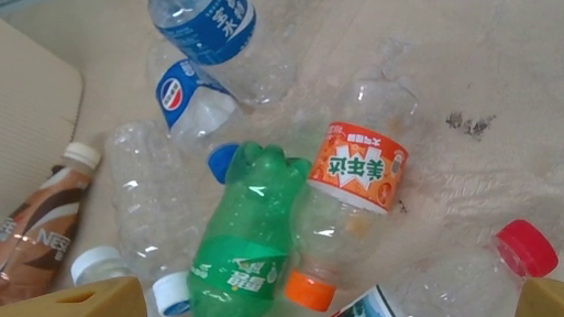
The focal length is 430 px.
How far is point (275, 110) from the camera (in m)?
0.384
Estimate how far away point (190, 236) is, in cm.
34.5
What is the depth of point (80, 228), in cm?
43.1
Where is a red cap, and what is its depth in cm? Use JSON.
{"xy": [526, 251], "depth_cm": 22.6}
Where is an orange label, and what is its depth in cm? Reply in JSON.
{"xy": [360, 161], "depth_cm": 26.4}
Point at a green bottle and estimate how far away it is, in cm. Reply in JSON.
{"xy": [240, 259], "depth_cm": 27.6}
